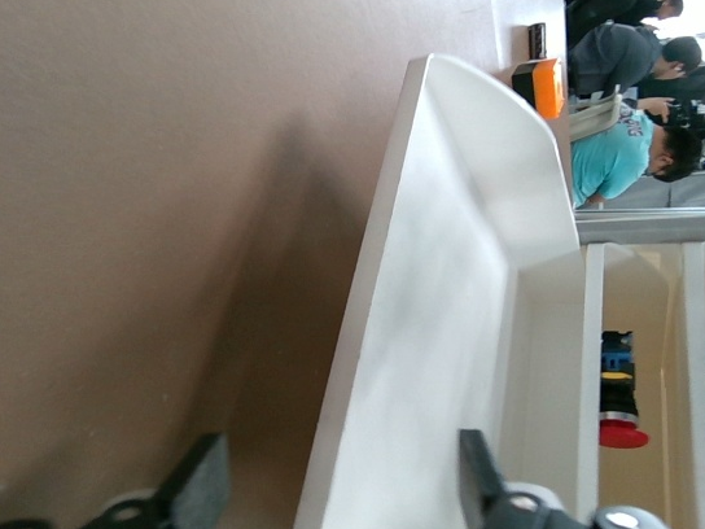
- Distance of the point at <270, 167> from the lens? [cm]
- The camera is 28 cm from the point at <270, 167>.
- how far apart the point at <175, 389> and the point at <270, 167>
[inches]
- ~5 in
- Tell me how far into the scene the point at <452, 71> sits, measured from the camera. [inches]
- The camera is 10 in from the point at <452, 71>.
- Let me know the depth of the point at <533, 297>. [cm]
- The camera is 42 cm from the point at <533, 297>.
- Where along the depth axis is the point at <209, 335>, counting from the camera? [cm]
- I'd say 24 cm.
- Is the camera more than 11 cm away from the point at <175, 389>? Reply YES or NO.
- YES.
